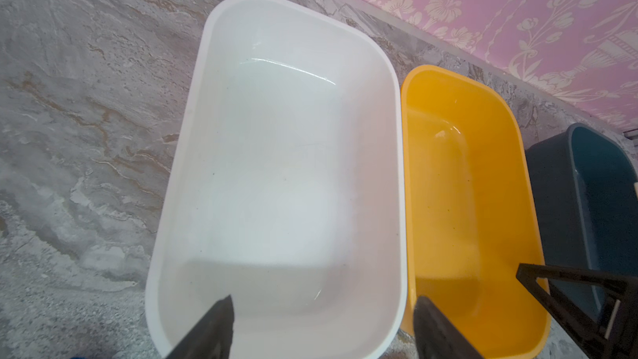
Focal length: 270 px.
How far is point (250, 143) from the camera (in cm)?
23.7
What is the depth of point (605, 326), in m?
0.191
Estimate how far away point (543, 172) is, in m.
0.354
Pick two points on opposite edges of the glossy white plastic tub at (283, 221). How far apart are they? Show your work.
Physical span ≈ 16.1 cm
Edge pixels: (171, 174), (404, 226)
Span in the image = √((404 - 171)² + (226 - 174)²) = 239 px
